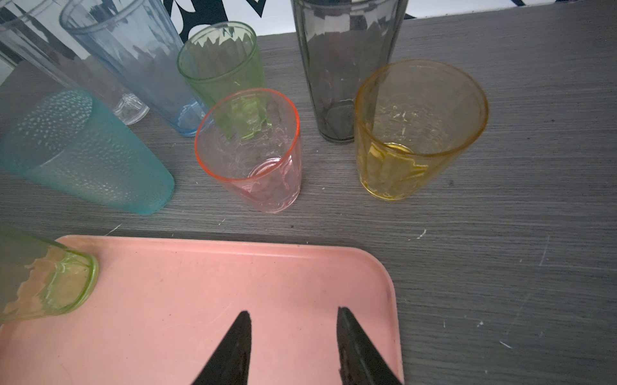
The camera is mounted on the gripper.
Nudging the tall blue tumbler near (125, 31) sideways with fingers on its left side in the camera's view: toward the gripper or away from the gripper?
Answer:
toward the gripper
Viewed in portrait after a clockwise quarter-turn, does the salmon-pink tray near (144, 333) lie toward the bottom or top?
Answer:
top
